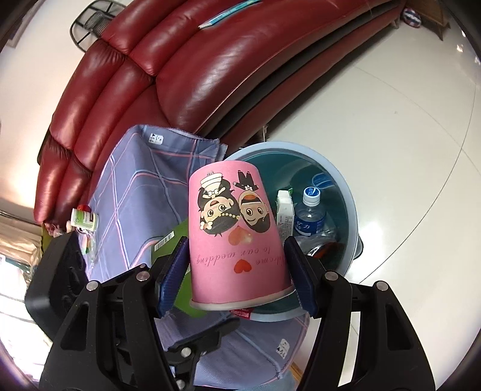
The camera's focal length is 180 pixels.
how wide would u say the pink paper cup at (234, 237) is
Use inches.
2.0in
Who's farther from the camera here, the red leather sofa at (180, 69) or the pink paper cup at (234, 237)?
the red leather sofa
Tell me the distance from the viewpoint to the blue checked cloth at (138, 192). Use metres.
0.299m
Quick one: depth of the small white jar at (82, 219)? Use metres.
0.379m
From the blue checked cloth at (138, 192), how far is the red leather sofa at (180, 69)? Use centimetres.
51.9cm
